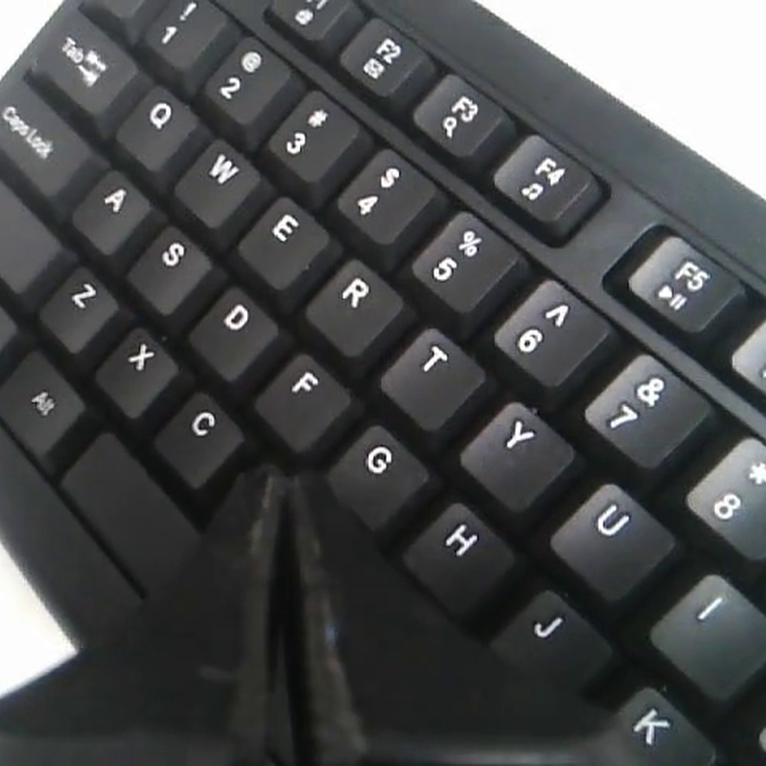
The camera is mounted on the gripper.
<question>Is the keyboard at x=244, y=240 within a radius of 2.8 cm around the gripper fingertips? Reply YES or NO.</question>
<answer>NO</answer>
